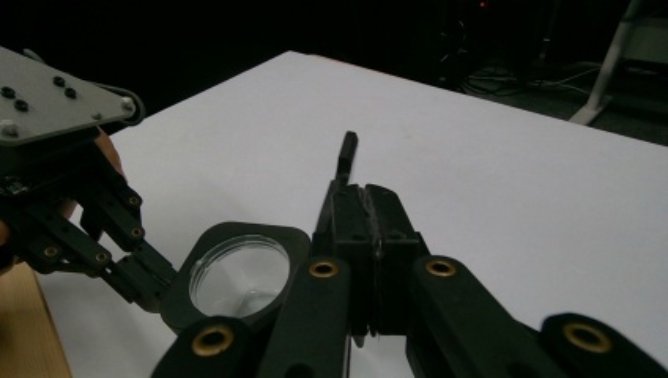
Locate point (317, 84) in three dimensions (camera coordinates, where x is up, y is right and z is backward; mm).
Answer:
(166, -24, -536)

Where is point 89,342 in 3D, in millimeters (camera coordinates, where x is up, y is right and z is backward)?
(-117, -187, -260)

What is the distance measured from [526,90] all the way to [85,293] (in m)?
1.771

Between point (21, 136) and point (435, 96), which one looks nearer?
point (21, 136)

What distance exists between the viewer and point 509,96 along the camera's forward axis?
153.2 cm

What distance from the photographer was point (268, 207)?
13.65 inches

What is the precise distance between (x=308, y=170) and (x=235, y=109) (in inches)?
7.69

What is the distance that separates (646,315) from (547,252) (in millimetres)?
68

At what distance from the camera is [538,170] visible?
0.342 m

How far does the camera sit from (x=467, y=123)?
16.35 inches

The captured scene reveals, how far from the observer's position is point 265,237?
0.677ft

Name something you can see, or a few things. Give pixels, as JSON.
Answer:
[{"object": "jar", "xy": [237, 273]}]

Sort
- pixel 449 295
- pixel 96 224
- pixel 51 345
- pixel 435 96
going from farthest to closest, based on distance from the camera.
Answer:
1. pixel 435 96
2. pixel 51 345
3. pixel 96 224
4. pixel 449 295

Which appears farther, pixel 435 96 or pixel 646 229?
pixel 435 96

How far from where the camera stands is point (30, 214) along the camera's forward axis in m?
0.162

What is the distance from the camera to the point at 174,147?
447 mm

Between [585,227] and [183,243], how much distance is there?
0.358m

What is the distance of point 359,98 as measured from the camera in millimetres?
489
